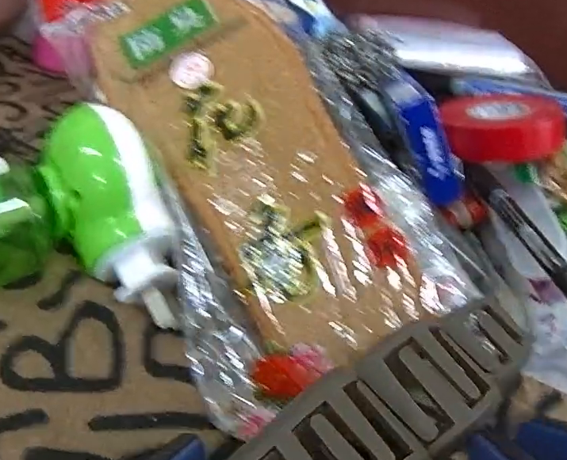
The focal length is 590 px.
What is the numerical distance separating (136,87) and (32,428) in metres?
0.146

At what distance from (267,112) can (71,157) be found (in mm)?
77

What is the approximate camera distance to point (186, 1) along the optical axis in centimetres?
26.3

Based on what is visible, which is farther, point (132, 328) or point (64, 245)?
point (64, 245)

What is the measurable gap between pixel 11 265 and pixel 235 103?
0.107 metres

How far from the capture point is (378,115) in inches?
10.99

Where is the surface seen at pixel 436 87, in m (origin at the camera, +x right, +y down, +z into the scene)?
(0.096, -0.093, 0.365)

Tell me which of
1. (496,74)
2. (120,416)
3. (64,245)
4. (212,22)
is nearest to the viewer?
(120,416)

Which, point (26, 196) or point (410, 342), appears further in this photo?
point (26, 196)

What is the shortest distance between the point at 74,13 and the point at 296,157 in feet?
0.512

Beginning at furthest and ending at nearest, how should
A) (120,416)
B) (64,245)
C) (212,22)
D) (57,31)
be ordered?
(57,31)
(212,22)
(64,245)
(120,416)

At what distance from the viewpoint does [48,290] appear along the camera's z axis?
0.216 m

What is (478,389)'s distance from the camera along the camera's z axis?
0.148 metres

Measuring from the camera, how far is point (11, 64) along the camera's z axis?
1.191 ft

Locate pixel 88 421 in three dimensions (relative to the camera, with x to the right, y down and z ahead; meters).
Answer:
(-0.063, 0.059, 0.175)

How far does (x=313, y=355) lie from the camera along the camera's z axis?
18.7 centimetres

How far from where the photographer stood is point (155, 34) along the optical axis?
0.844 ft

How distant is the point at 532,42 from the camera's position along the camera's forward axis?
42.7 cm

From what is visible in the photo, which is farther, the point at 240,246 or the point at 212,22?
the point at 212,22

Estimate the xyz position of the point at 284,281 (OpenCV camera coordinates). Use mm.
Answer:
(0, 17, 200)

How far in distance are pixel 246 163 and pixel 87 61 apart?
10.1cm

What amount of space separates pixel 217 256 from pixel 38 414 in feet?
0.272

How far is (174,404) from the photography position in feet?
0.621
